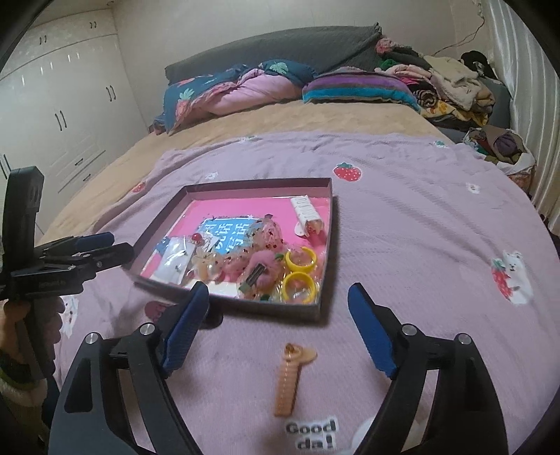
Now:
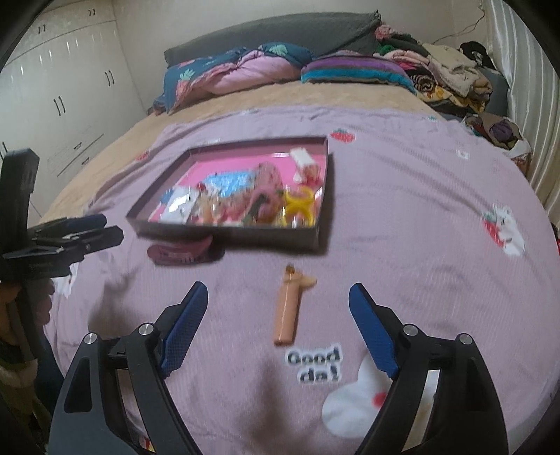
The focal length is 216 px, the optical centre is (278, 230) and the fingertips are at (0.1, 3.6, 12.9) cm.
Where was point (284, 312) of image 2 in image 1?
[283, 387]
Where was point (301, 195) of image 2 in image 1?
[302, 259]
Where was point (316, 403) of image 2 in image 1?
out of view
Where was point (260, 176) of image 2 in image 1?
[259, 234]
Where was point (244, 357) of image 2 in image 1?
[244, 424]
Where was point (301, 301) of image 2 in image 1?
[300, 376]
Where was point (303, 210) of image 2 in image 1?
[305, 277]
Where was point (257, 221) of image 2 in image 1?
[255, 289]
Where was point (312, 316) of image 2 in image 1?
[310, 390]
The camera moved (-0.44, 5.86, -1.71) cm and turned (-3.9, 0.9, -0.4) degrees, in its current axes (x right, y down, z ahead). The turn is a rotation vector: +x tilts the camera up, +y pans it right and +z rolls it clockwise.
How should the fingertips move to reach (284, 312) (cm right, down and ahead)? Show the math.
Match in image 1: (283, 387)
Lens distortion: too large to triangulate
Estimated depth ≈ 18.4 cm
Right of the camera ≈ 0.6 cm
Down from the camera ≈ 7.4 cm
Offset = (right, down, depth) − fingertips = (0.6, 7.4, 18.4) − (0.1, 3.6, 12.9) = (0.5, 3.8, 5.5) cm
Between the fingers? no
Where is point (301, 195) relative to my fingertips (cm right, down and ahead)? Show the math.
Match in image 1: (302, 259)
Lens distortion: small
Corrected for the turn = (302, 259) rotated by (3.9, -0.9, 0.4) degrees = (298, 244)
Shift in y = 244 − 195 = 49 px
Pixels from centre = 244 − 230 = 14 px
Depth = (focal length × move down − pixels from centre × move ahead) / shift = (216 × 5.86 − 14 × (-1.71)) / 49 = (1265.76 − (-23.94)) / 49 = 1289.7 / 49 = 26.3 cm
Right of the camera = (x − centre x) × depth / focal length = (301 − 278) × 26.3 / 216 = 2.8 cm
Down from the camera = (y − centre y) × depth / focal length = (195 − 230) × 26.3 / 216 = -4.3 cm
Offset = (right, down, depth) − fingertips = (2.8, -4.3, 26.3) − (0.1, 3.6, 12.9) = (2.7, -7.9, 13.4) cm
Between the fingers? no
